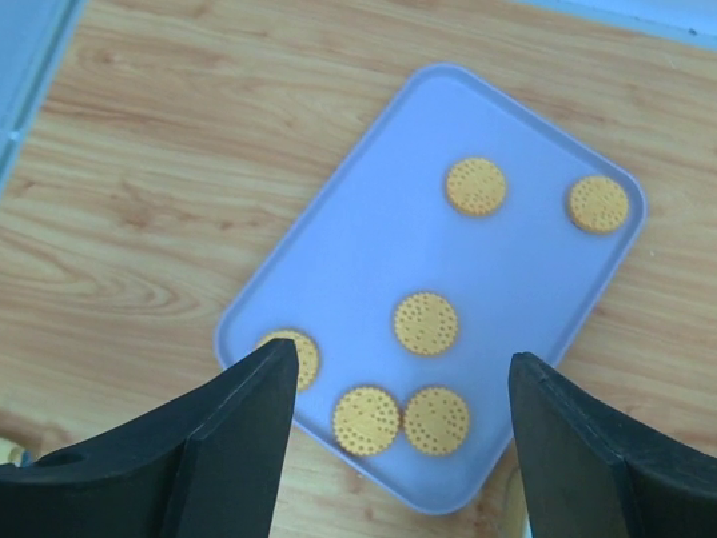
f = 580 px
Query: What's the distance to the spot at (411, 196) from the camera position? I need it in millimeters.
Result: roughly 459 mm
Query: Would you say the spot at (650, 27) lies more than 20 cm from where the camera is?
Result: yep
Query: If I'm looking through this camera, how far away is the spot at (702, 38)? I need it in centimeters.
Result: roughly 50.1 cm
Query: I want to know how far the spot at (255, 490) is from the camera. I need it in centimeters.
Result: roughly 11.5 cm
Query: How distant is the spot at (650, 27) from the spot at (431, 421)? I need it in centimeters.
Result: roughly 40.2 cm
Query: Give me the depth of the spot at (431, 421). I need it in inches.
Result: roughly 15.9 in
